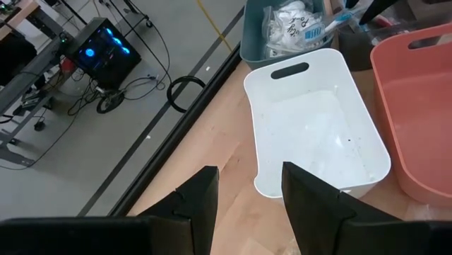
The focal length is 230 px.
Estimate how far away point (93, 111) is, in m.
2.213
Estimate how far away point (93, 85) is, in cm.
236.4
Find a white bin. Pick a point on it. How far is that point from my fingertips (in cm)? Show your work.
Where the fingertips would meet: pixel (249, 169), depth: about 11.0 cm
White bin: pixel (318, 134), depth: about 33.7 cm
Ahead = object depth - fingertip depth = 33.7 - 11.0 = 22.7 cm
Right of the fingertips: about 12.3 cm
Down from the fingertips: about -1.1 cm
Straight-line distance = sqrt(ahead^2 + right^2 + down^2) = sqrt(22.7^2 + 12.3^2 + (-1.1)^2) = 25.8 cm
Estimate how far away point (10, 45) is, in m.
2.177
